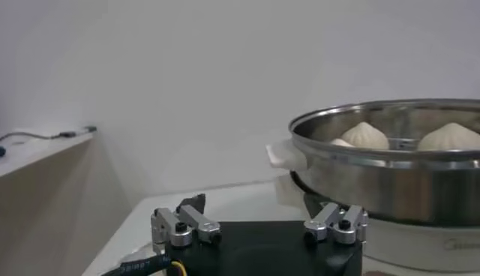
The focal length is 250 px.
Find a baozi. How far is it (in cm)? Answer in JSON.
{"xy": [362, 136], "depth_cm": 39.1}
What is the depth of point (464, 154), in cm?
20.3
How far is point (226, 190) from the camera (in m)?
0.695
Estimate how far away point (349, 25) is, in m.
0.595
